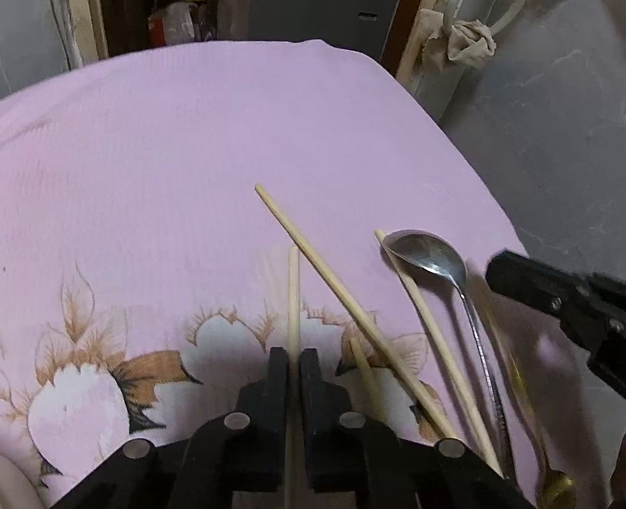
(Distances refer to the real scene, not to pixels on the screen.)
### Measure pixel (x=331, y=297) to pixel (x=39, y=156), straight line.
About 19.8cm apart.

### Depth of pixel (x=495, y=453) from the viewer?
11.4cm or so.

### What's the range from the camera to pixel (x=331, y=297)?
The depth is 14.1cm.

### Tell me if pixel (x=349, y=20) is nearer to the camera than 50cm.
no

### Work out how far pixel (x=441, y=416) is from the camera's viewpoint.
Depth: 11.6cm.

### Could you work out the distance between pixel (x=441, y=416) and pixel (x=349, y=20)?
It comes to 109.3cm.

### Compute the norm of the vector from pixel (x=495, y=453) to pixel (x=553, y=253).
58.2cm

